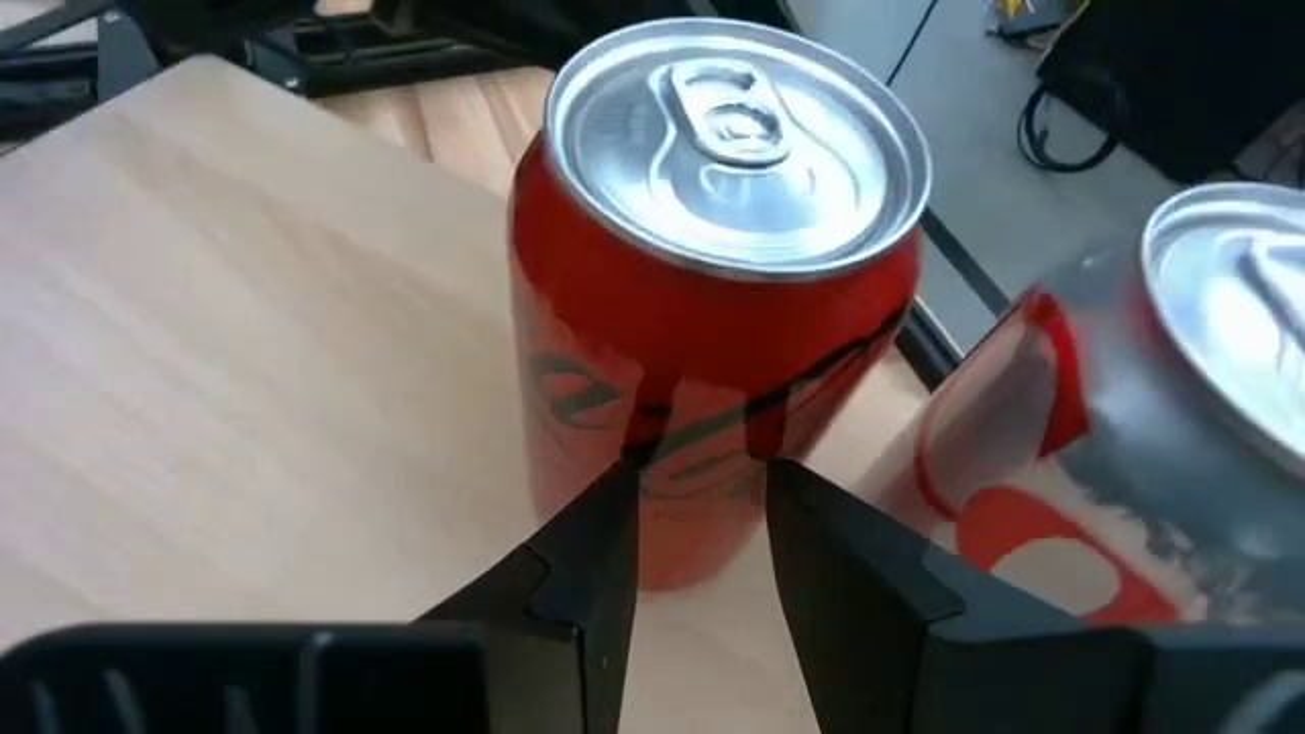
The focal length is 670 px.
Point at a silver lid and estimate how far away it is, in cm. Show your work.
Location: (737, 149)
Edge pixels: (552, 93), (923, 204)
Span in pixels = sqrt((923 - 552)**2 + (204 - 93)**2) = 387 px
Actual span ~ 5.3 cm
Distance = focal length * actual span / span in pixels = 670 * 5.3 / 387 = 9.2 cm
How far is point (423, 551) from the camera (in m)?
0.178
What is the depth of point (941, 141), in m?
1.956
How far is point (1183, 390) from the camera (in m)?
0.081
